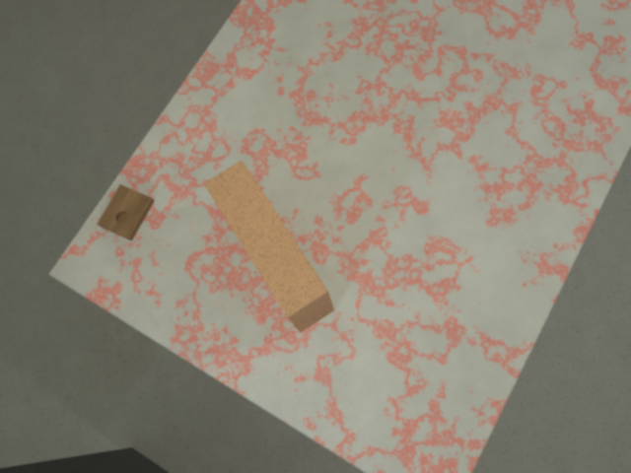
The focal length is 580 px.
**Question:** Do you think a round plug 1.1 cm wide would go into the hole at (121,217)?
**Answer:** yes

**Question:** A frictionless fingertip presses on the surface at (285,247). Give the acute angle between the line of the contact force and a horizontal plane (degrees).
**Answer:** roughly 90 degrees

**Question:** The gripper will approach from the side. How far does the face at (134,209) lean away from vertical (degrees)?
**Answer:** roughly 90 degrees

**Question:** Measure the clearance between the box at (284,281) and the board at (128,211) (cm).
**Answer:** roughly 11.5 cm

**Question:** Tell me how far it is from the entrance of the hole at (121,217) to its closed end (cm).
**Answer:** roughly 0.8 cm

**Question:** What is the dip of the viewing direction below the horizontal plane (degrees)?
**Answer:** roughly 73 degrees

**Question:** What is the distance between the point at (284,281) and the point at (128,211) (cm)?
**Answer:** roughly 30.5 cm

